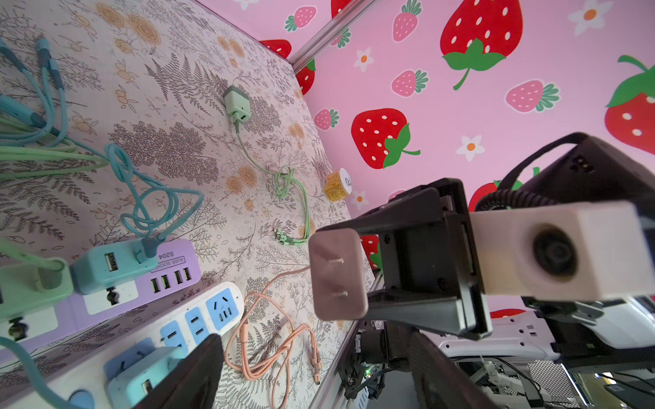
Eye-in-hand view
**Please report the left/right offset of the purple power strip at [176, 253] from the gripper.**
left by 14.9 cm

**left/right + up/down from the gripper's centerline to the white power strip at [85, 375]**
left by 17.0 cm; down by 8.7 cm

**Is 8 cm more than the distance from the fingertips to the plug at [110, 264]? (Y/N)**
N

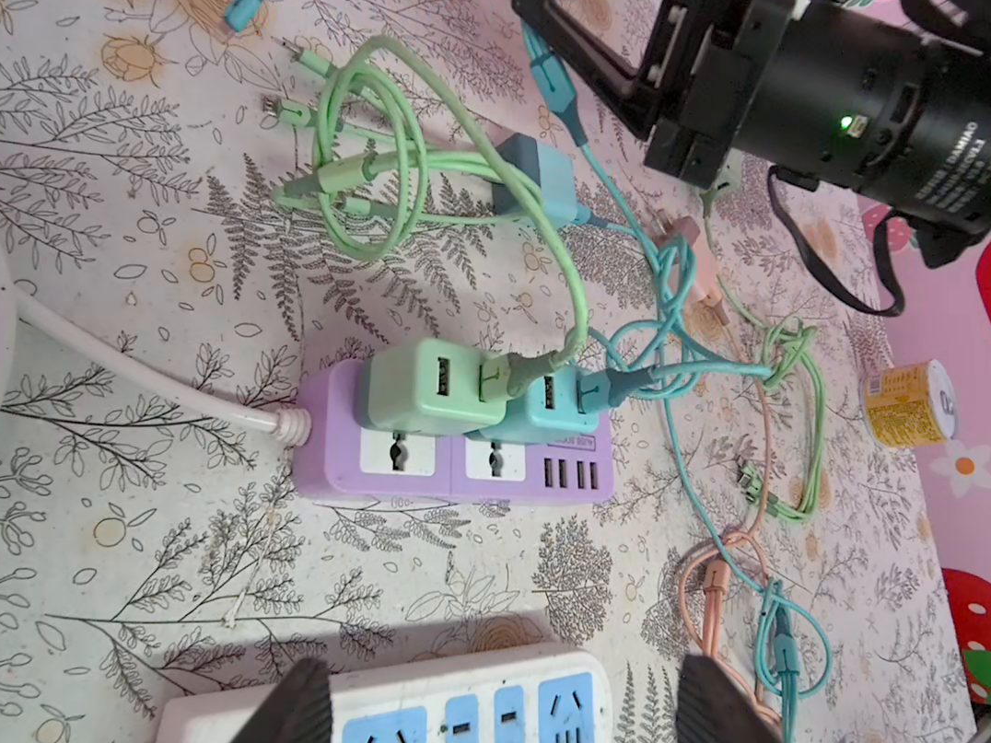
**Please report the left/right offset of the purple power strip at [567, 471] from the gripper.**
right by 3.2 cm

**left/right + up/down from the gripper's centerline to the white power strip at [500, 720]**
left by 0.1 cm; down by 15.7 cm

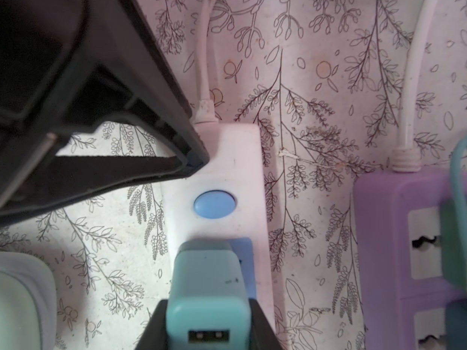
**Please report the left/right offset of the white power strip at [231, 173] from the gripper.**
right by 1.2 cm

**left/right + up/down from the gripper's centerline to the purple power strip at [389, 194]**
right by 9.2 cm; up by 2.2 cm

